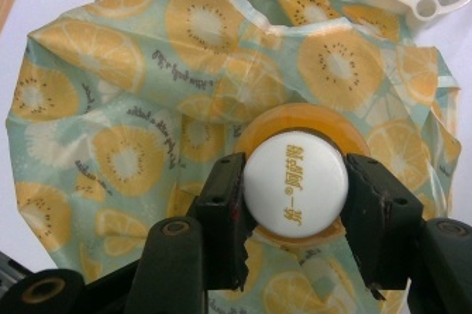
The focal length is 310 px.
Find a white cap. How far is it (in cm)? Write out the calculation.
Pixel: (295, 179)
Edge pixels: (295, 131), (295, 237)
Span in pixels = 237 - 131 = 106 px
True span: about 3.2 cm
Distance = focal length * true span / span in pixels = 310 * 3.2 / 106 = 9.4 cm
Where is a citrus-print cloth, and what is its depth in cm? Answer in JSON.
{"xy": [150, 75], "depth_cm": 16.7}
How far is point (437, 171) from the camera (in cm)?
20.0
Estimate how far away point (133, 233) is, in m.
0.215
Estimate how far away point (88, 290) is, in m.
0.061
